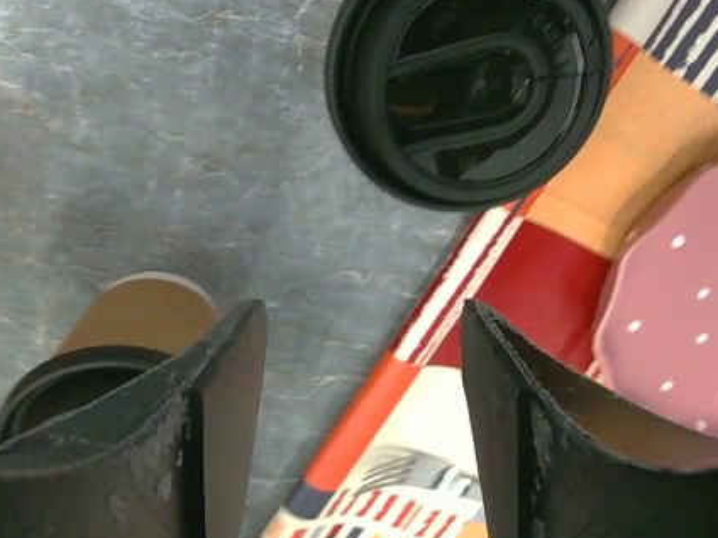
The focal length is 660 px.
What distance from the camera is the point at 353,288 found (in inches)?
13.18

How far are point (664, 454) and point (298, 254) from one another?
0.262 metres

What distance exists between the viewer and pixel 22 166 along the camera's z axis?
0.285 m

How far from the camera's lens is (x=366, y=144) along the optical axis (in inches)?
7.76

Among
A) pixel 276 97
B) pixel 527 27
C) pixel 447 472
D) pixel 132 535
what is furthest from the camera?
pixel 447 472

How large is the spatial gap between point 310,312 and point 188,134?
107mm

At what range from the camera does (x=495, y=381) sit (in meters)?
0.110

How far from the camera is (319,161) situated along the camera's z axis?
11.90 inches

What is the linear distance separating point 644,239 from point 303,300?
0.562 feet

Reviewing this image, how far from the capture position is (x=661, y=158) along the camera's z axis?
0.320 meters

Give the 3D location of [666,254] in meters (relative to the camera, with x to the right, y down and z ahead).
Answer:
(0.157, -0.008, 0.334)

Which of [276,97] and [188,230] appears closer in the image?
[276,97]

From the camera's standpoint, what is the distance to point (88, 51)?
267mm

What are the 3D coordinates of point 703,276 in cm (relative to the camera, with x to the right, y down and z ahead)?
(18.2, 0.4, 34.5)

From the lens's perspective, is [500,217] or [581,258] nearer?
[500,217]

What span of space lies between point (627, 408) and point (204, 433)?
0.191ft

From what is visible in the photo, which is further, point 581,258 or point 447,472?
point 447,472

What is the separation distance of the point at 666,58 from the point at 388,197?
0.471 ft

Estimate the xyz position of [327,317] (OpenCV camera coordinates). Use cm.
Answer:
(-1.6, 2.4, 34.1)

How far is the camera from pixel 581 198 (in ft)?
1.059

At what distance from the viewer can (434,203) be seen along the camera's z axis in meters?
0.213

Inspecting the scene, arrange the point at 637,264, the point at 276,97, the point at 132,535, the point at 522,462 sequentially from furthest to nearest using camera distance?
the point at 637,264, the point at 276,97, the point at 522,462, the point at 132,535

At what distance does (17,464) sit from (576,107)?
0.175 meters
